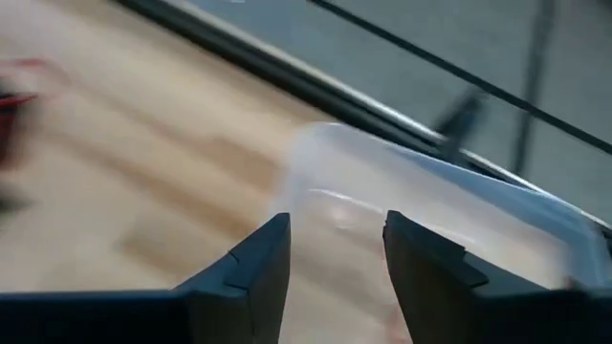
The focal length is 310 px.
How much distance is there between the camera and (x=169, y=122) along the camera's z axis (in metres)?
0.26

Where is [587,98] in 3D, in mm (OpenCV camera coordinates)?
(1573, -418, 1756)

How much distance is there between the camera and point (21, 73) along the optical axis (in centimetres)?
25.0

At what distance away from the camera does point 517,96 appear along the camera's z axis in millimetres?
1655

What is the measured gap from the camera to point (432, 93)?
1.54m

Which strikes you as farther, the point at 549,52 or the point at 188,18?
the point at 549,52

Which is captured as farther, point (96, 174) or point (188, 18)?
point (188, 18)

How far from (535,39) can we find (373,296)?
2351 millimetres

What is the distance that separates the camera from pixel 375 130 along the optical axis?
282mm

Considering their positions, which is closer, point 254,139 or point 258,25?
point 254,139

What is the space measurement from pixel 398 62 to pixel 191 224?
158.9 centimetres

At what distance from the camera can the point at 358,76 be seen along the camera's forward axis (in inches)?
59.02

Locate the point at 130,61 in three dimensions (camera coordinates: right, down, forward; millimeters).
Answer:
(-161, -98, 274)

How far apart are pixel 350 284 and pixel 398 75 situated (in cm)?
150.2

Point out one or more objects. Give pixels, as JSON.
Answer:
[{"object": "clear basket", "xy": [430, 210]}]

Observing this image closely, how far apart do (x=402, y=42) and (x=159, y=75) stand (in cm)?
165.9

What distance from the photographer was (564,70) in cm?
183.9

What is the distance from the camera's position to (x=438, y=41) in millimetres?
1731
